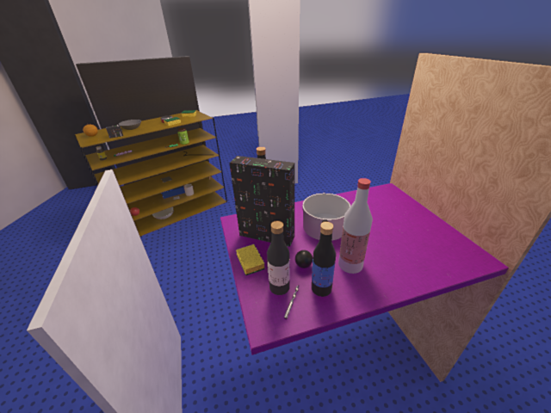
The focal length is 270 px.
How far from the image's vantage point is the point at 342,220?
927mm

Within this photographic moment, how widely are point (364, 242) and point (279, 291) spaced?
0.28 meters

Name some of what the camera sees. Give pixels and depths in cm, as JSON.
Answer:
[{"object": "bottle", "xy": [324, 262], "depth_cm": 69.5}, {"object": "ball", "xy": [304, 259], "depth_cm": 82.7}, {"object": "box", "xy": [263, 196], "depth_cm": 86.5}]

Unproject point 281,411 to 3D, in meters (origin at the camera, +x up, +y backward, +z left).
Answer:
(-0.871, -1.155, -0.024)

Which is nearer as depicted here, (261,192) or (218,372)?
(261,192)

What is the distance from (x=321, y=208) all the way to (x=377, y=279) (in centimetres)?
36.2

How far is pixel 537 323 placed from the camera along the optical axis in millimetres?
1443

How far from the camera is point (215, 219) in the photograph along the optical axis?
2.31 metres

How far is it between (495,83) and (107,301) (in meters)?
1.19

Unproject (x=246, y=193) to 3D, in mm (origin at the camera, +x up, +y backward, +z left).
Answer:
(43, -882, 93)

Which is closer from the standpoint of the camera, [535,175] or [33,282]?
[535,175]

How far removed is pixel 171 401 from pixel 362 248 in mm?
944

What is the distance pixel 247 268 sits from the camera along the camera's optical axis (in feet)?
2.72

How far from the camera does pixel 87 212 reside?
693mm

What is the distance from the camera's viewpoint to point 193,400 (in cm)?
120.1

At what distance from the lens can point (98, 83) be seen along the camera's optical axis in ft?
6.97

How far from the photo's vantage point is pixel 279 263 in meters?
0.71

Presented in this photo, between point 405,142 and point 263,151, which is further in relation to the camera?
point 405,142
